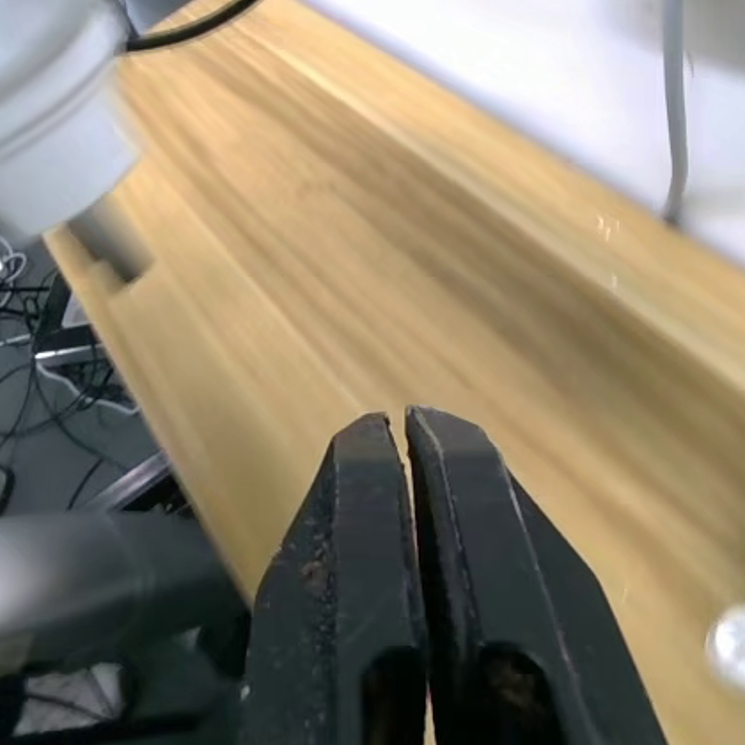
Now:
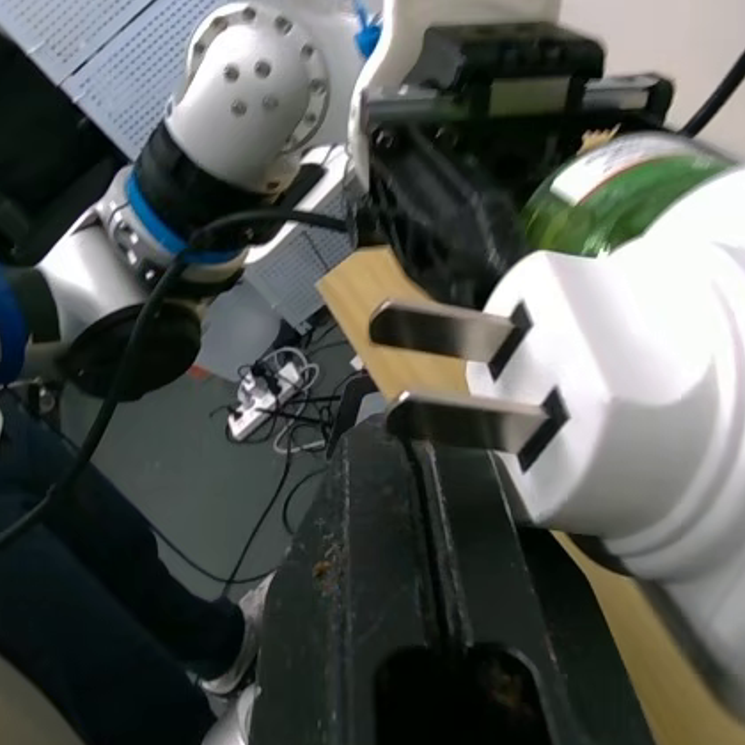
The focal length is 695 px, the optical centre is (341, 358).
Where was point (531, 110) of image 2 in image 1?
out of view
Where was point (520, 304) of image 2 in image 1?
moved
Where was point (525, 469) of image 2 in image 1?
moved
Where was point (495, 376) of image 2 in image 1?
moved
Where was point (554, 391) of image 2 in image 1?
moved
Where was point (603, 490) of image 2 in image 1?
moved
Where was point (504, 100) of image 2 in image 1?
out of view
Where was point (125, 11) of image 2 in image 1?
out of view
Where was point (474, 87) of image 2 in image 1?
out of view
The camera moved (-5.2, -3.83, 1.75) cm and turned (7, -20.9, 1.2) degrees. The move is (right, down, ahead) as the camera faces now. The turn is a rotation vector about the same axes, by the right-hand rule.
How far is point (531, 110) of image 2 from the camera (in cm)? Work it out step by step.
In image 1: out of view, so can't triangulate
Depth: about 15.9 cm
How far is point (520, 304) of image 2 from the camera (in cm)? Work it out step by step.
In image 1: it moved, so can't triangulate
Depth: about 7.6 cm
